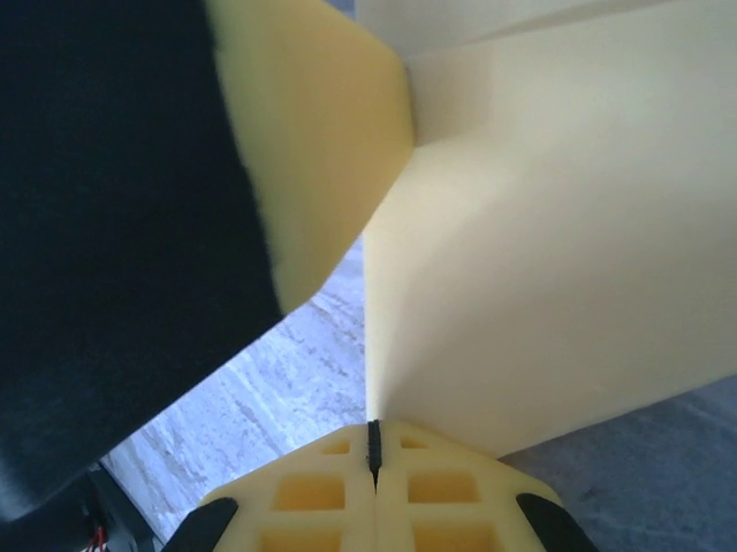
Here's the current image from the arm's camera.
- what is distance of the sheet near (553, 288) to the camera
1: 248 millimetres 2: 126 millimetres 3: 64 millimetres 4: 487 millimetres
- 3
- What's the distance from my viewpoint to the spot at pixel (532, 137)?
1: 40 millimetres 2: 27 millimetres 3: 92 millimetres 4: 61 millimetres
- 4
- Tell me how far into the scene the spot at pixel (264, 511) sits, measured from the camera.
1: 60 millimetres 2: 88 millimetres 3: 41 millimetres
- 1
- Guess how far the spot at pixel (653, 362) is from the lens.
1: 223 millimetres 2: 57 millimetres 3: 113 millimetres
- 2
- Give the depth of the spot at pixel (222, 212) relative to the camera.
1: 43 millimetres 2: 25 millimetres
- 1
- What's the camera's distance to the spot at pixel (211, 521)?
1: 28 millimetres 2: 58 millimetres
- 2
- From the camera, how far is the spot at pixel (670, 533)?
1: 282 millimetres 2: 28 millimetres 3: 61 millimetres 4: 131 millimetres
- 3
